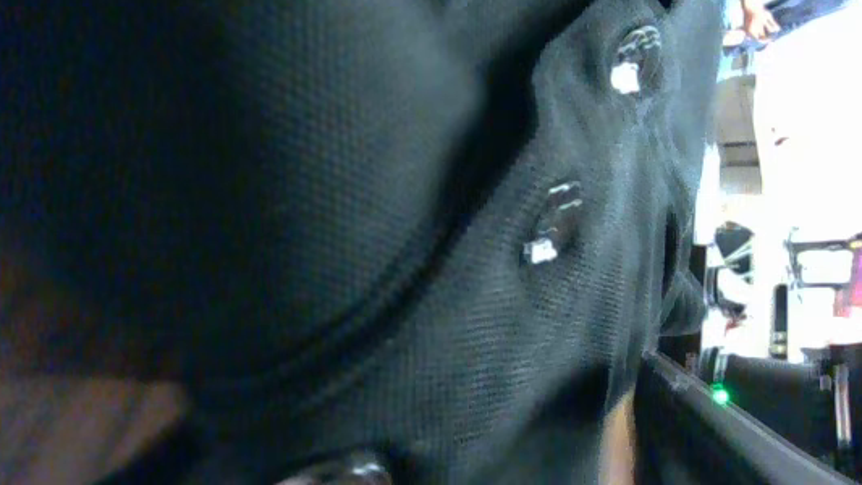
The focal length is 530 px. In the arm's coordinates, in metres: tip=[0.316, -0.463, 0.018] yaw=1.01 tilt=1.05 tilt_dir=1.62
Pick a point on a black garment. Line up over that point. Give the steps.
Black garment: at (285, 97)
Going straight down, the gripper lands at: (464, 380)
Offset right in the image ≈ -0.047 m
Offset up in the image ≈ 0.041 m
Image right, in the arm's axes = (cos(yaw), sin(yaw)) = (cos(1.01), sin(1.01)) = (0.532, 0.847)
Image up, in the arm's axes = (-sin(yaw), cos(yaw)) = (-0.847, 0.532)
Move = offset right * image right + offset up * image up = -0.047 * (0.532, 0.847) + 0.041 * (-0.847, 0.532) = (-0.060, -0.018) m
Target = tip + move = (0.316, -0.463) + (-0.060, -0.018) = (0.256, -0.481) m
Length of the move = sqrt((-0.060)^2 + (-0.018)^2) = 0.063 m
Lined up before the move (within 0.02 m)? 0.063 >= 0.02, so no
